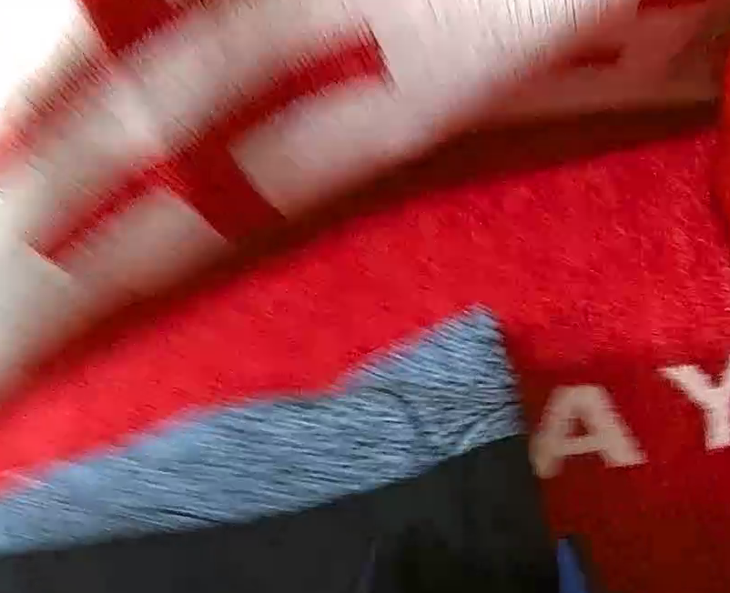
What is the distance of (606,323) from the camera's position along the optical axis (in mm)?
158

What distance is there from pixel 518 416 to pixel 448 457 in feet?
0.084

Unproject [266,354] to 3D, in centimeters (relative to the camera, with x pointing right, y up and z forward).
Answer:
(-3.5, -2.0, 19.7)

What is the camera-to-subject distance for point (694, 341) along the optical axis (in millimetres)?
146

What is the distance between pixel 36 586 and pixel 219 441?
11.1 centimetres

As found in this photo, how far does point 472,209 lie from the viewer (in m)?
0.186

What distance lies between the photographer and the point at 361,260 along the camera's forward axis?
7.67 inches

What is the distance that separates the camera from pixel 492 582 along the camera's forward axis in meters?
0.126

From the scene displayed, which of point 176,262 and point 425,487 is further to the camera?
point 176,262

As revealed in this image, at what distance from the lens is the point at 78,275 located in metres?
0.196

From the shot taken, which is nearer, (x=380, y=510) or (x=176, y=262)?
(x=380, y=510)

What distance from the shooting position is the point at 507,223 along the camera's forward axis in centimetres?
18.1

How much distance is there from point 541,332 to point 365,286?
0.061 metres

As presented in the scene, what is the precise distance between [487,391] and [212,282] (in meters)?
0.120

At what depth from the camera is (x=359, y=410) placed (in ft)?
0.517

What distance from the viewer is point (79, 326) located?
22.3 cm

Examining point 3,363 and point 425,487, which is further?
point 3,363

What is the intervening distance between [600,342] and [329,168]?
0.342ft

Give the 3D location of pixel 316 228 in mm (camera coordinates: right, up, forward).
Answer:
(-18, 25, 206)

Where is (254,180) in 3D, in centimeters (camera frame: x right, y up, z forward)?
(-3.8, 3.9, 18.3)

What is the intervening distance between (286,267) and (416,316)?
5.4 cm
